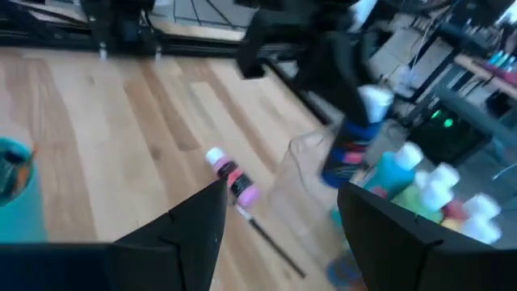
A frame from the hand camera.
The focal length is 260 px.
[request] With columns numbered from the left edge, is the column shift that would bring the blue bottle at (x=392, y=178) to the centre negative or positive?
[reply] negative
[request] Coming at the teal cup from the side opposite the white cap at (x=481, y=207): is that the right or left in the camera image?
[reply] left
[request] If something moved straight from the lens to each object at the same pace, which trip, to the teal cup or the white cap at (x=481, y=207), would be quicker?
[reply] the teal cup
[request] If the pink bottle at (x=241, y=186) is tapped gently on its right side as the camera sees it, so it shifts a bit, are the teal cup and the pink bottle at (x=241, y=186) further apart or closer together afterwards?
[reply] closer together
[request] With depth measured from the camera, does `depth(the teal cup) < depth(the pink bottle at (x=241, y=186))` hold?
[reply] yes
[request] Would a rule saying the gripper must be to the right of the white cap at (x=481, y=207), in the camera's view, be satisfied?
[reply] no
